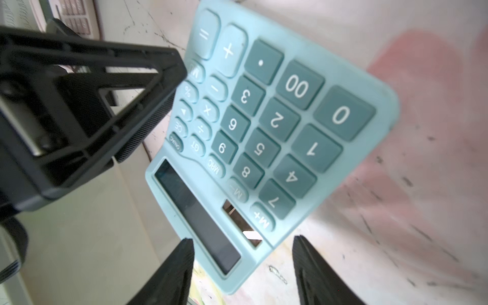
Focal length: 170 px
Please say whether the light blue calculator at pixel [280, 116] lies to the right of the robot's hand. Yes
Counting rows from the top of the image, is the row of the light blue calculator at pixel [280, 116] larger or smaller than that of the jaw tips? Smaller
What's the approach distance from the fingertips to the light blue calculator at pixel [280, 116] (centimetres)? About 1.8 cm
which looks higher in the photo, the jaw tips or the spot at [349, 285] The jaw tips
